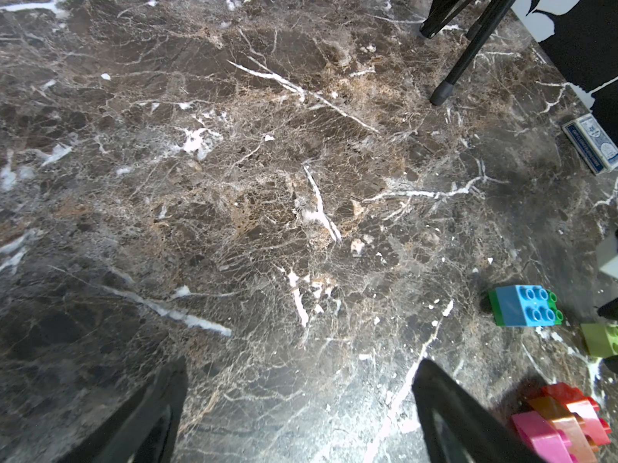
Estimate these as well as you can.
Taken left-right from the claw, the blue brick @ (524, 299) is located 196 mm to the right.
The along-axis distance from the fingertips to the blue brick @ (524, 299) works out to 108 mm.
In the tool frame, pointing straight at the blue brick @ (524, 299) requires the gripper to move down.
